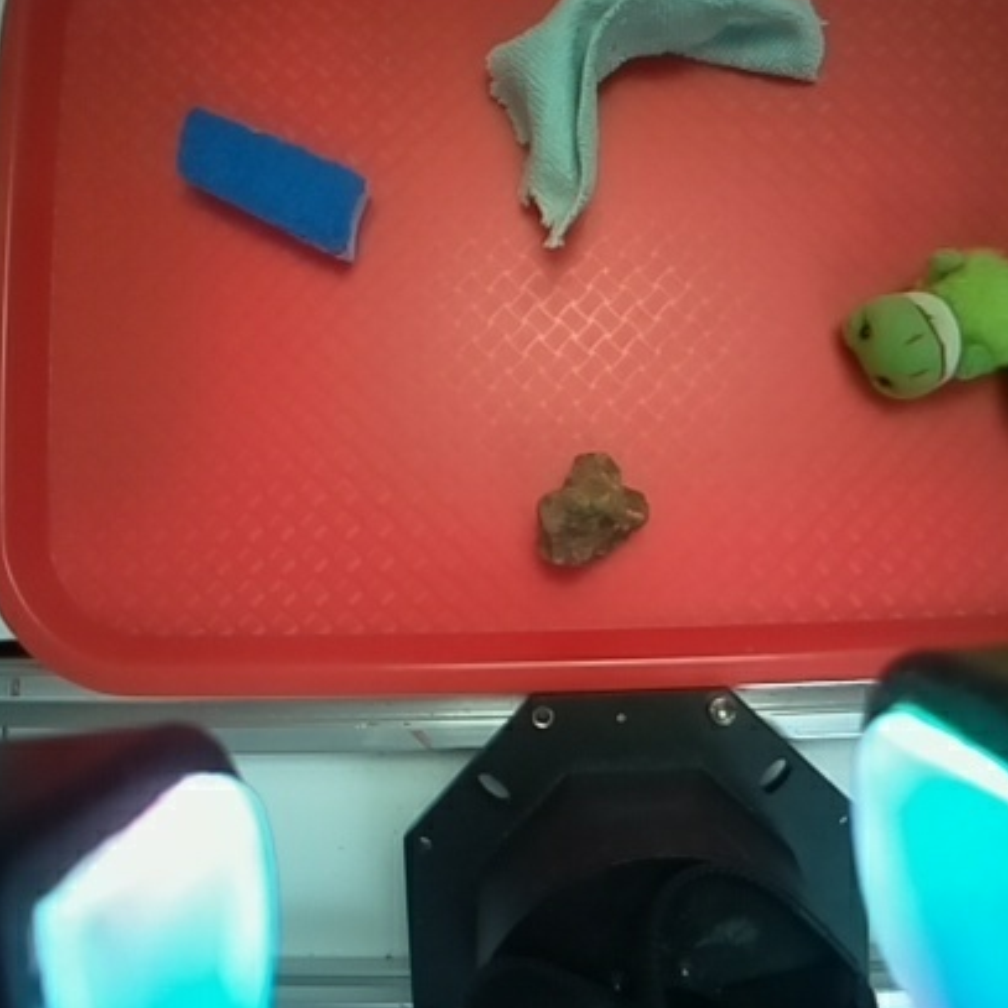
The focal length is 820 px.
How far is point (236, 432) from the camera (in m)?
0.273
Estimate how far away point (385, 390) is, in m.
0.275
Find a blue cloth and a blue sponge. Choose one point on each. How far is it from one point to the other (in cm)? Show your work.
Blue cloth: pixel (625, 50), depth: about 26.9 cm
Blue sponge: pixel (271, 182), depth: about 26.6 cm
Gap across the image: about 12.6 cm
Depth gap = 26.9 - 26.6 = 0.3 cm
Straight-line distance = sqrt(gap across the image^2 + depth gap^2) = sqrt(12.6^2 + 0.3^2) = 12.6 cm
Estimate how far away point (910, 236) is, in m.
0.284
